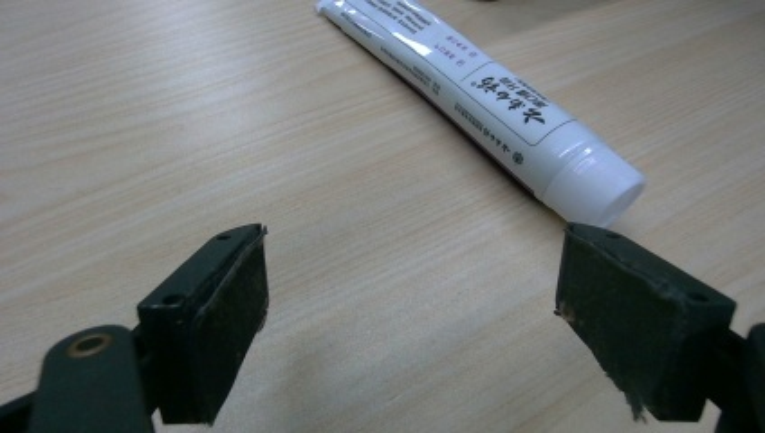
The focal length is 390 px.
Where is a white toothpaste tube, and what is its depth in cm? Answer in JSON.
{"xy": [551, 152], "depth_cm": 13.8}
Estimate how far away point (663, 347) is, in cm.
6.3
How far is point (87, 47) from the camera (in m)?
0.210
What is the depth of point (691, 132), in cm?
18.1
